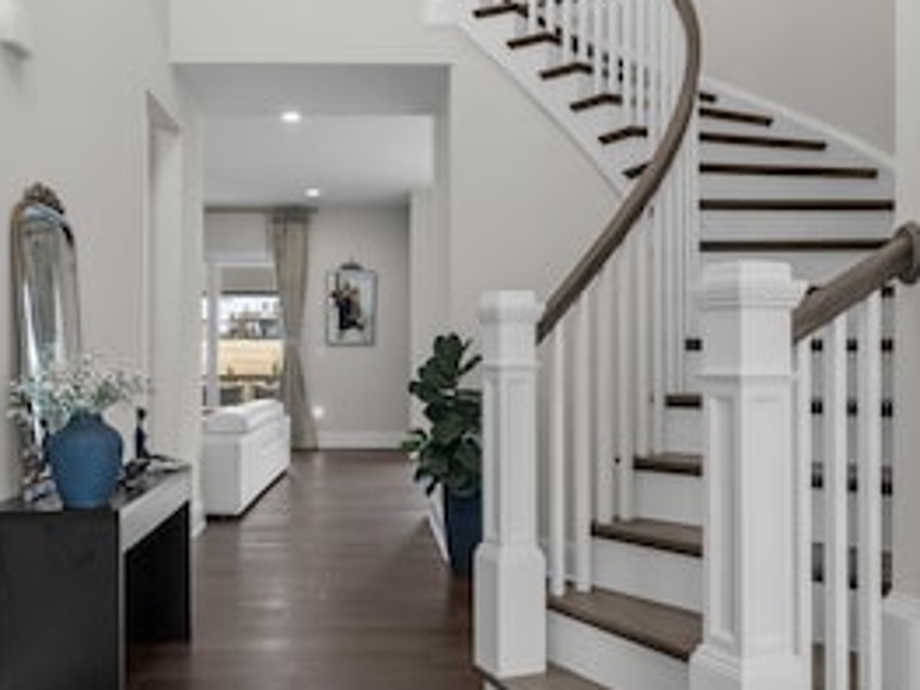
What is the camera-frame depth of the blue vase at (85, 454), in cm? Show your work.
Edge pixels: (85, 411), (85, 509)
True span parallel to the image plane ~ 25.3 cm
Span in pixels = 509 - 411 = 98 px
Focal length ~ 1150 px
Distance from the camera = focal length * true span / span in pixels = 1150 * 25.3 / 98 = 296.9 cm
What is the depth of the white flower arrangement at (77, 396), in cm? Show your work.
Edge pixels: (9, 401), (147, 380)
True span parallel to the image plane ~ 38.4 cm
Span in pixels = sqrt((147 - 9)**2 + (401 - 380)**2) = 140 px
Distance from the camera = focal length * true span / span in pixels = 1150 * 38.4 / 140 = 315.4 cm
